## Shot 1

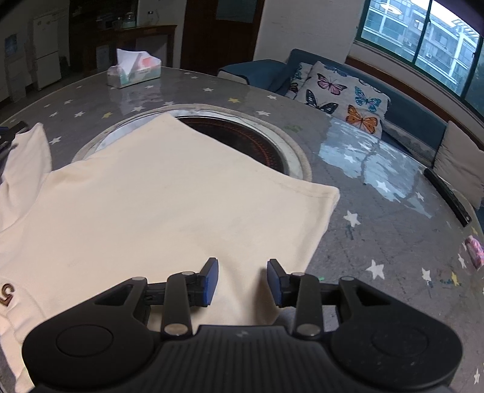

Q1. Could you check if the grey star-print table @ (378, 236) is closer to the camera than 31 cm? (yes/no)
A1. yes

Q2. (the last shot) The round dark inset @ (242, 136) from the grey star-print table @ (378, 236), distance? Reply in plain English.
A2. About 24.0 cm.

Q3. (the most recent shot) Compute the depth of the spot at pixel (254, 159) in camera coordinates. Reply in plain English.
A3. Roughly 30.0 cm.

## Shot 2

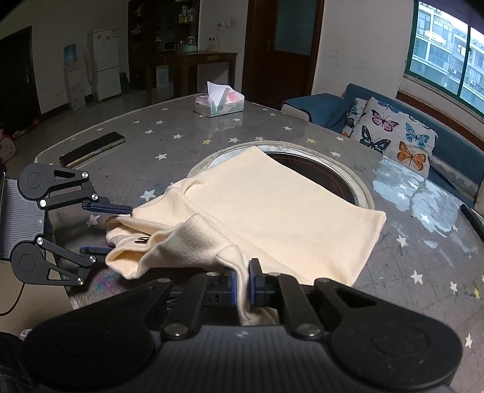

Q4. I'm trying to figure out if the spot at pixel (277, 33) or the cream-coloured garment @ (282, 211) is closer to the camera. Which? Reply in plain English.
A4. The cream-coloured garment @ (282, 211), it seems.

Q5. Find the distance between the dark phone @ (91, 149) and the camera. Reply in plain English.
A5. Close to 43.3 cm.

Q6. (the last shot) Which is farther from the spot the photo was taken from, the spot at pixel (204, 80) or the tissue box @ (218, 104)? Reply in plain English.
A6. The spot at pixel (204, 80) is farther.

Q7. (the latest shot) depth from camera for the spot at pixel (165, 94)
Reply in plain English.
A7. The spot at pixel (165, 94) sits about 352.0 cm away.

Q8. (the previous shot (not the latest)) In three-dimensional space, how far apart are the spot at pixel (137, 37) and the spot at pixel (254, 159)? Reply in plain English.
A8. ~224.0 cm

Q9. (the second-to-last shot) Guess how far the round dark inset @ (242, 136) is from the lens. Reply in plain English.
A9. It's roughly 33.9 cm from the lens.

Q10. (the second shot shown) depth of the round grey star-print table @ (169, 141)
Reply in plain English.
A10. I'd say 47.6 cm.

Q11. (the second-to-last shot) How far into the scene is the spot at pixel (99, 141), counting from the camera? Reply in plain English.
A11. Depth: 28.0 cm.

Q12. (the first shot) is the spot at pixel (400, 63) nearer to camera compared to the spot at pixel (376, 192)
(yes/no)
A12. no

